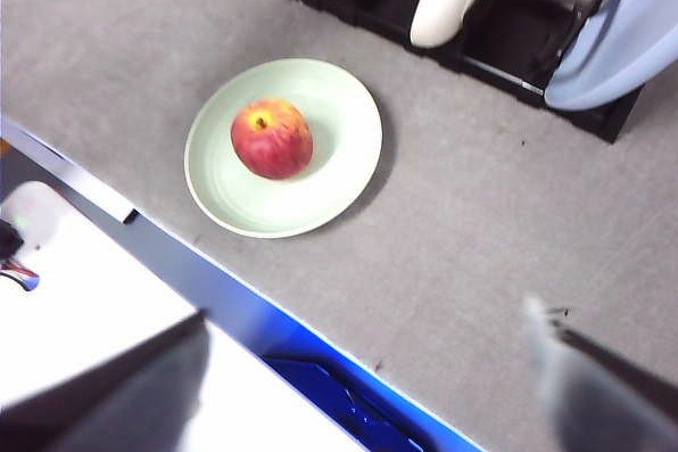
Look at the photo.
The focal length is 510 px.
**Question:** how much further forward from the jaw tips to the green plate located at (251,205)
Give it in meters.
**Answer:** 0.361 m

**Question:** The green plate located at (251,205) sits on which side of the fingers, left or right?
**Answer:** left

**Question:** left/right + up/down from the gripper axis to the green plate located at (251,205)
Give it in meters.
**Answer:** 0.118 m to the left / 0.093 m down

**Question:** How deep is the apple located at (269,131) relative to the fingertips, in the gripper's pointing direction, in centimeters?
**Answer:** 34.1 cm

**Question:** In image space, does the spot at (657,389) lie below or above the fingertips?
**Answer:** below

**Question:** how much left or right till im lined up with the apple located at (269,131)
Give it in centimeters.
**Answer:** 9.2 cm to the left

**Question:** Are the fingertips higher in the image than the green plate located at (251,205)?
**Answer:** no

